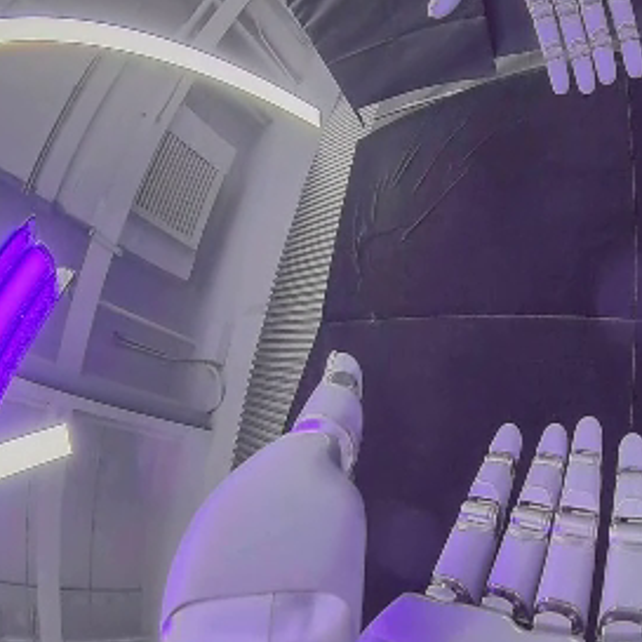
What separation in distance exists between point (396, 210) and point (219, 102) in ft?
5.148

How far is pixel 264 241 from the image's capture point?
6.345 ft

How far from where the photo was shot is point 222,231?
1919 mm

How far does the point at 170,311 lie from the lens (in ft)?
5.863

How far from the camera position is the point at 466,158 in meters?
0.934

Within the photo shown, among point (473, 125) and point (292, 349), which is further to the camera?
point (292, 349)

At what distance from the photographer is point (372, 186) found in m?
1.237

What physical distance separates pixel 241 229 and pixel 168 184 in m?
0.481

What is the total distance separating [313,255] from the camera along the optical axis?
1.385 metres

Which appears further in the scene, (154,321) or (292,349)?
(154,321)

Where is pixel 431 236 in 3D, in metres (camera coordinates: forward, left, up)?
(0.933, -0.323, 0.217)

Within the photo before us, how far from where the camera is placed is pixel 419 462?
723mm

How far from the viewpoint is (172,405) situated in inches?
66.66

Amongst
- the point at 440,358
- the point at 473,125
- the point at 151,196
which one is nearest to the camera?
the point at 440,358

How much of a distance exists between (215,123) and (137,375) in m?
1.275

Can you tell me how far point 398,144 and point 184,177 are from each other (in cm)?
126.3

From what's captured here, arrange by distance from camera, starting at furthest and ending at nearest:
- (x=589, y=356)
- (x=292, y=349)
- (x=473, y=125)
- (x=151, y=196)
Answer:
(x=151, y=196) > (x=292, y=349) > (x=473, y=125) > (x=589, y=356)

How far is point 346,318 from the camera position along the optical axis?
1.098 metres

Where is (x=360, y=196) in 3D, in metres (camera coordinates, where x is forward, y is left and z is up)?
(1.275, -0.144, 0.404)

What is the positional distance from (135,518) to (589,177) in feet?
6.880

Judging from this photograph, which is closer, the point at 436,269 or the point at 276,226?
the point at 436,269

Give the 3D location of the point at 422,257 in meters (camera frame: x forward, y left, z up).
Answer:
(0.932, -0.295, 0.161)

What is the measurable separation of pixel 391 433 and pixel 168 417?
4.329ft
